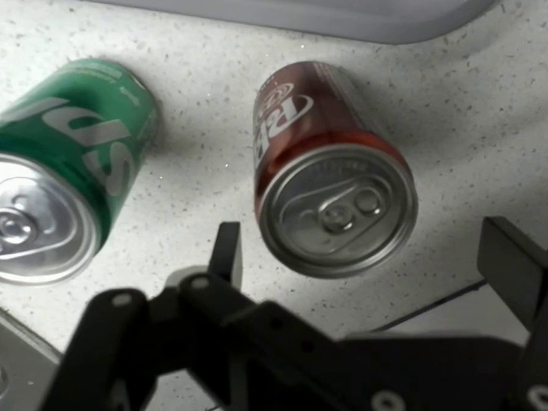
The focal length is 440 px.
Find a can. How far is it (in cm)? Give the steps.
Location: (28, 186)
Edge pixels: (2, 111), (101, 245)
Size in pixels = sqrt((101 - 2)^2 + (245 - 111)^2) = 167 px
Physical size: about 5.7 cm
Distance = focal length * physical size / size in pixels = 440 * 5.7 / 167 = 15.0 cm
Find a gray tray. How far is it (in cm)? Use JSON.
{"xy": [374, 7], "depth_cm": 20.6}
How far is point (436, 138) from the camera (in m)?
0.252
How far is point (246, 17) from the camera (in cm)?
19.8
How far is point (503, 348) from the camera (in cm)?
9.1
